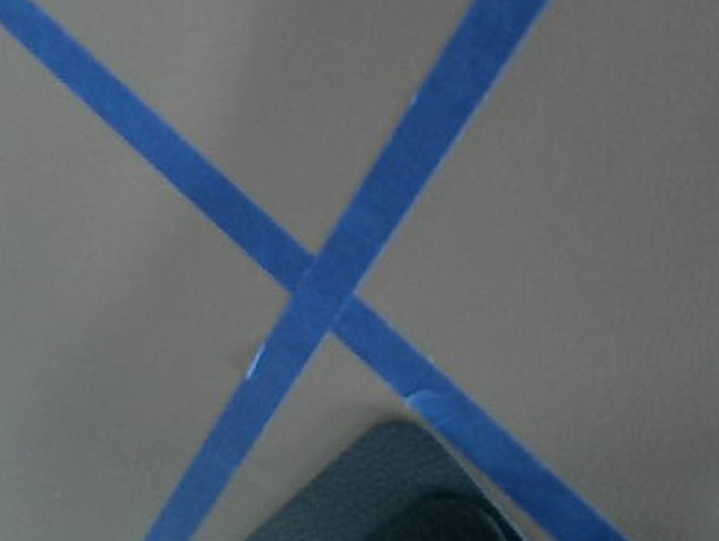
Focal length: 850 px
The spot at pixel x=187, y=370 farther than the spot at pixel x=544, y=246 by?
Roughly 0.048 m.
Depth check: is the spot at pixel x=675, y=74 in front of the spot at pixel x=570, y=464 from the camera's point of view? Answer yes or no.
Yes
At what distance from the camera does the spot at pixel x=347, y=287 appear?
0.162 m or so.
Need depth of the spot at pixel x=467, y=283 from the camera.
0.149 m or so.
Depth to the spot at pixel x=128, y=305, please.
0.194 m, roughly.
